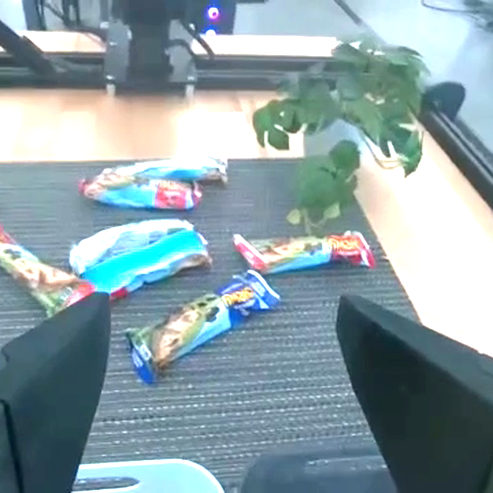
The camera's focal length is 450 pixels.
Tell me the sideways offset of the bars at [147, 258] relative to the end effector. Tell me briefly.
Should be 4.3 cm to the left.
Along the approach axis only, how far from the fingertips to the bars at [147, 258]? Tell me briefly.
The bars at [147, 258]: 24.9 cm.
